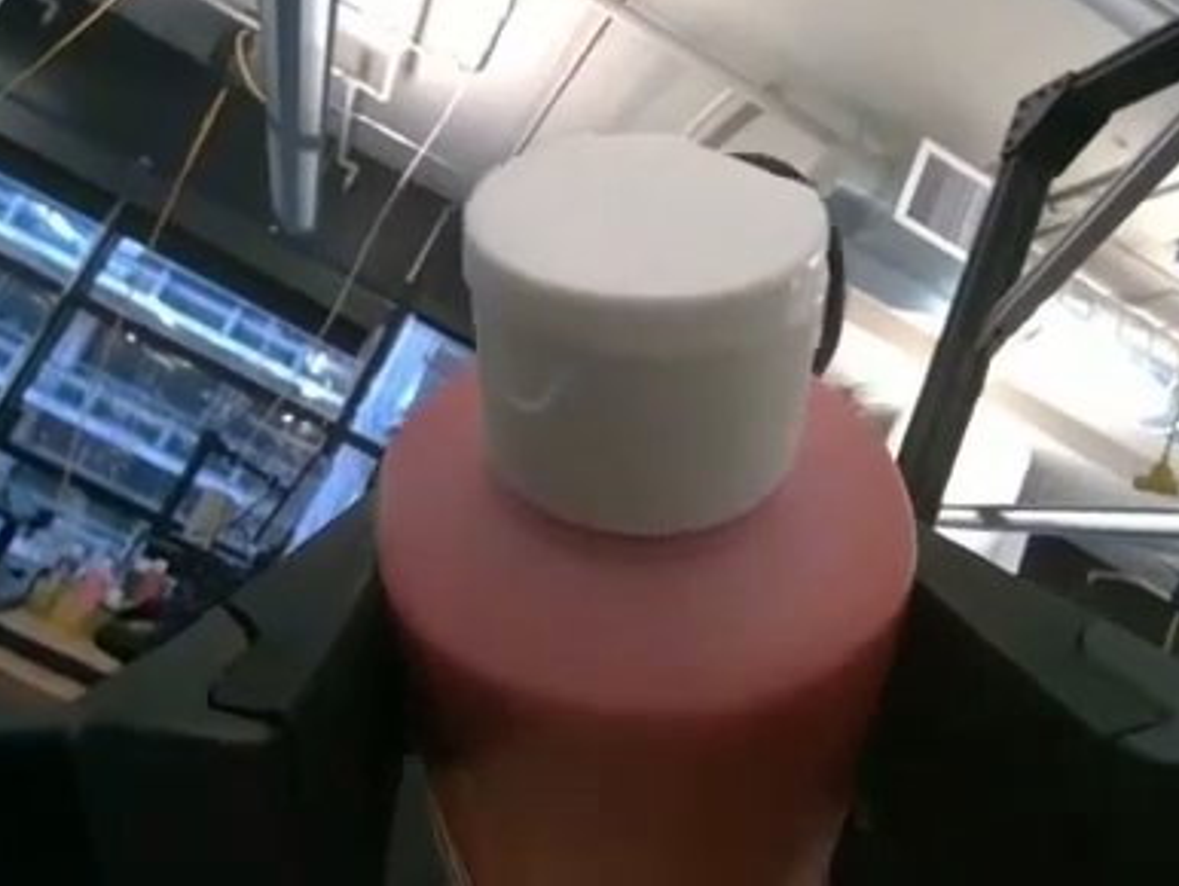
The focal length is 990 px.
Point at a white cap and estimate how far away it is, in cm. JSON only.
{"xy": [642, 245], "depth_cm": 6.9}
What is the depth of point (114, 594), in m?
2.085
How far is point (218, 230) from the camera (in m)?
4.602
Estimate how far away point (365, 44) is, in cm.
391.1
